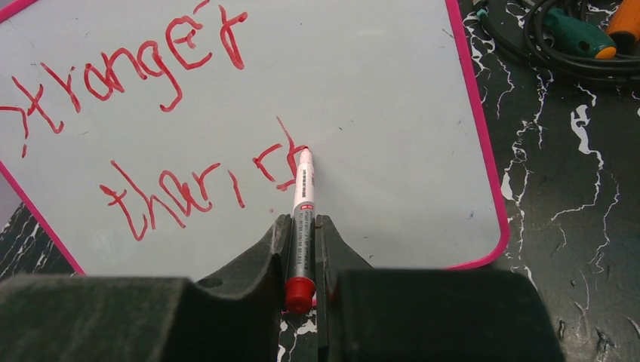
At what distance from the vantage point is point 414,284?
0.03 meters

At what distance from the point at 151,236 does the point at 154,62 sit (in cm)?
13.6

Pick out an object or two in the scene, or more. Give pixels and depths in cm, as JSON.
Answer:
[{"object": "red marker", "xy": [303, 191], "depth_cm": 16.5}, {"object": "part-formed letter", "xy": [291, 154], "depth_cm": 22.7}]

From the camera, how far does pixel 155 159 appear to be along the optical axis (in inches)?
9.49

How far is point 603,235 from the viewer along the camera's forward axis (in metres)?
0.23

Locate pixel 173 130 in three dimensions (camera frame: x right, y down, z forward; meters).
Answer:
(-0.104, -0.038, 0.231)

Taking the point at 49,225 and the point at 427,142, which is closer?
the point at 427,142

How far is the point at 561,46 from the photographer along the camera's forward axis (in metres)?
0.31

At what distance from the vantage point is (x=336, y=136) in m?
0.22

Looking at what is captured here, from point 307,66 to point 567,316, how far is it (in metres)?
0.24

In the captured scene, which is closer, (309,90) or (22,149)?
(309,90)

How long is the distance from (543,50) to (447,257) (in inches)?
8.84

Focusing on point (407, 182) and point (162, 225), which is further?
point (162, 225)

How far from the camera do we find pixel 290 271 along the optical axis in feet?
0.37

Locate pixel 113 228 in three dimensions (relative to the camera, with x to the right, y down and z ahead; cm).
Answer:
(-17.0, 3.6, 26.7)

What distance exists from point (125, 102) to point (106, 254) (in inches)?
5.34

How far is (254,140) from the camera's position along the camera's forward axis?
0.743 ft

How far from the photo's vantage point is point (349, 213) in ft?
0.78
